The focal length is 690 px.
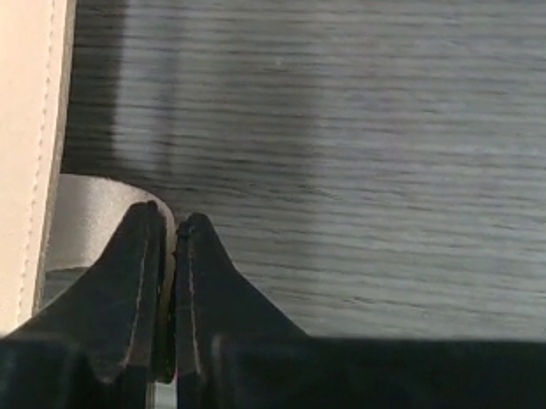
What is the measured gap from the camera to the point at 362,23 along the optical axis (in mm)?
142

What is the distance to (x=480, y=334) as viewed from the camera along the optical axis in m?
0.160

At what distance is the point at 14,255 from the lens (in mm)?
143

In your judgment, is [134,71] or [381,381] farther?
[134,71]

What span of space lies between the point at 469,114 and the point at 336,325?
0.181ft

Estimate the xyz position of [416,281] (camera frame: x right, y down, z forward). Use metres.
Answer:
(0.031, 0.017, 0.158)

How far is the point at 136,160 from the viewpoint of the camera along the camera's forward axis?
15.5 centimetres

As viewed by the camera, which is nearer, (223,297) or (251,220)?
(223,297)

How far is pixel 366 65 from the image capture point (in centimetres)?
14.4

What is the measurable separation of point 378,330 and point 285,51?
0.066 meters

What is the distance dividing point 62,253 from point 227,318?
7.3 centimetres

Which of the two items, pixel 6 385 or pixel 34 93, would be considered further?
pixel 34 93

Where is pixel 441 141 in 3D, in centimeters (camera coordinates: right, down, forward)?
(3.4, -1.3, 14.8)

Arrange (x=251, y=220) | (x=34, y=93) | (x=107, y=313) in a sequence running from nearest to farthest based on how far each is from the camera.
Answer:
(x=107, y=313), (x=34, y=93), (x=251, y=220)

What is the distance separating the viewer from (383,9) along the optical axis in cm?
14.1

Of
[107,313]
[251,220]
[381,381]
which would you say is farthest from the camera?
[251,220]

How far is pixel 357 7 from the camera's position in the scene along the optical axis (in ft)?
0.463

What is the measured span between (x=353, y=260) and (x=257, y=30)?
2.16 inches

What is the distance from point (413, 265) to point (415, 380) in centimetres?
12.3

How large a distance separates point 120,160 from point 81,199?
1.3 cm

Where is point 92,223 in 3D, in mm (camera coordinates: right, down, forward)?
(-40, 4, 149)

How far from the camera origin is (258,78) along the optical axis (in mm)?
147

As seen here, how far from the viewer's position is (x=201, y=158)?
154mm
